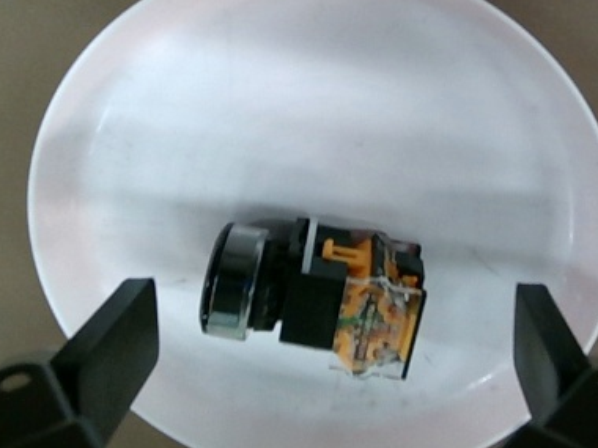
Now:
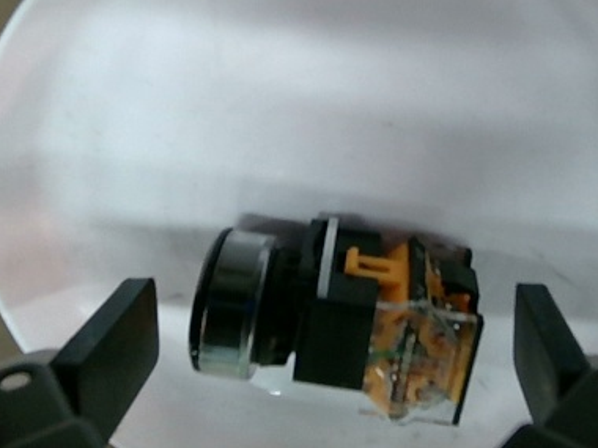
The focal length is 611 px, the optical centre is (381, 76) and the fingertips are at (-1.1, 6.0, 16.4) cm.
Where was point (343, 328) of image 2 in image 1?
[320, 299]
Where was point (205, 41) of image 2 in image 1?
[222, 77]
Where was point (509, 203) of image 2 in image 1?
[448, 207]
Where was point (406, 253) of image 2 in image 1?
[370, 246]
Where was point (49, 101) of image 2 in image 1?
[95, 119]
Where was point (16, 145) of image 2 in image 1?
[67, 152]
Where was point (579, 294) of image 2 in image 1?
[502, 280]
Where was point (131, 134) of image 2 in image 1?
[157, 146]
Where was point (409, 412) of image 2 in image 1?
[368, 368]
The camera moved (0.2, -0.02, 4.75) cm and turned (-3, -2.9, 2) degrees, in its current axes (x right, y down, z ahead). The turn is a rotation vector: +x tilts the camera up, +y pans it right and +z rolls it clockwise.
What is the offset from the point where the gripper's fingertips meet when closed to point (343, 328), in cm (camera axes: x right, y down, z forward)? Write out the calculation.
Same point in image 1: (320, 299)
Lens distortion: small
Without the rotation = (320, 299) rotated by (3, 2.9, -2) degrees = (359, 264)
Shift in y = 264 - 328 = -64 px
Pixels from centre = 264 - 76 = 188 px
Depth = (focal length * move down - pixels from centre * move ahead) / shift = (611 * (-0.02) - 188 * 4.75) / (-64) = (-12.22 - 893) / (-64) = -905.22 / (-64) = 14.1 cm
Right of the camera = (x - centre x) * depth / focal length = (343 - 381) * 14.1 / 611 = -0.9 cm
Down from the camera = (y - centre y) * depth / focal length = (328 - 76) * 14.1 / 611 = 5.8 cm
From the fingertips = (right, down, depth) - fingertips = (-0.9, 5.8, 14.1) - (-1.1, 6.0, 16.4) = (0.2, -0.2, -2.3) cm
If I closed now, would that point be between the fingertips? yes
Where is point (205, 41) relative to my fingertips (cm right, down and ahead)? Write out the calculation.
Same point in image 1: (222, 77)
Lens distortion: small
Without the rotation = (222, 77) rotated by (3, 2.9, -2) degrees = (254, 50)
Shift in x = 254 - 205 = 49 px
Pixels from centre = 254 - 381 = -127 px
Depth = (focal length * move right - pixels from centre * move ahead) / shift = (611 * 0.2 - (-127) * 4.75) / 49 = (122.2 - (-603.25)) / 49 = 725.45 / 49 = 14.8 cm
Right of the camera = (x - centre x) * depth / focal length = (205 - 381) * 14.8 / 611 = -4.3 cm
Down from the camera = (y - centre y) * depth / focal length = (41 - 76) * 14.8 / 611 = -0.8 cm
From the fingertips = (right, down, depth) - fingertips = (-4.3, -0.8, 14.8) - (-1.1, 6.0, 16.4) = (-3.2, -6.8, -1.6) cm
If I closed now, would that point be between the fingertips? no
